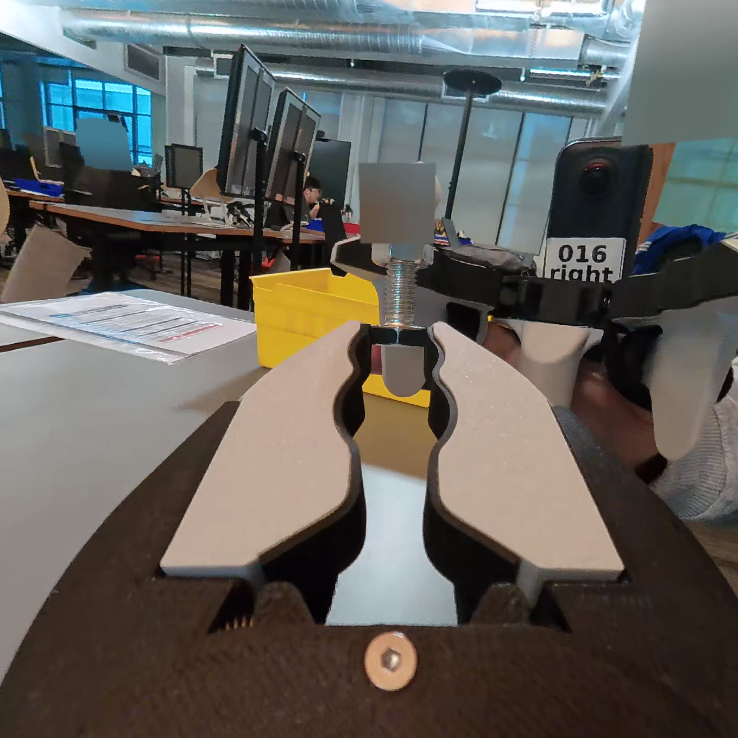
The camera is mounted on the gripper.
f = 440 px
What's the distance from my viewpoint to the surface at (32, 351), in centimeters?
48.6 centimeters
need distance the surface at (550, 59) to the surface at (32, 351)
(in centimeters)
543.4 centimeters
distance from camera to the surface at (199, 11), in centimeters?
492.2 centimeters
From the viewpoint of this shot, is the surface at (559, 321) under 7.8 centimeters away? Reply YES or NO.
NO
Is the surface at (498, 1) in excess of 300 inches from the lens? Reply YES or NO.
NO
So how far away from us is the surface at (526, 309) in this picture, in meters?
0.194 meters
